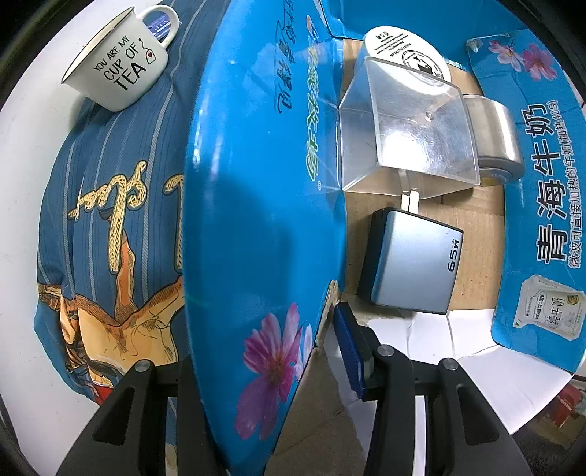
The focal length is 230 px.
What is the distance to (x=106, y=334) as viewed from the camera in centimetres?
36.3

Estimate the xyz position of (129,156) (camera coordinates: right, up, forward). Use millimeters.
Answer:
(-330, 186, 353)

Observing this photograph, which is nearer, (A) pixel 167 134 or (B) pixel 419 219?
(B) pixel 419 219

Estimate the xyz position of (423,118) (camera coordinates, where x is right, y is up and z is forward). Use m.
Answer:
(0.179, 0.171, 0.225)

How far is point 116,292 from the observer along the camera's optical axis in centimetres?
35.3

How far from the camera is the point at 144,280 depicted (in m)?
0.355

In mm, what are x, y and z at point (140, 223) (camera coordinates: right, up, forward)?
(-276, 42, 354)

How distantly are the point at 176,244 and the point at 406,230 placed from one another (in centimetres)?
37.6

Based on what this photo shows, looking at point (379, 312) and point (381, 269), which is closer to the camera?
point (381, 269)

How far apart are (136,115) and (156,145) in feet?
0.454

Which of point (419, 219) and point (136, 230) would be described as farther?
point (136, 230)

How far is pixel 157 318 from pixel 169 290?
0.064 m

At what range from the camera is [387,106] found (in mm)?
223

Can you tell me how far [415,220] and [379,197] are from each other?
0.103 meters

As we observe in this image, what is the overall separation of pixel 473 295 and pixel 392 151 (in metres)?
0.418

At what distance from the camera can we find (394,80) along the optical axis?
0.733 feet

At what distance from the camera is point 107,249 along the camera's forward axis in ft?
1.152

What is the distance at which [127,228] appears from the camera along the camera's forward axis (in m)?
0.352

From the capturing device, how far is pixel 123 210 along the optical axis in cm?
35.1

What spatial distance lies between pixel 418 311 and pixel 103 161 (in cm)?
69.7

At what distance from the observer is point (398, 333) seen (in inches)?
13.67
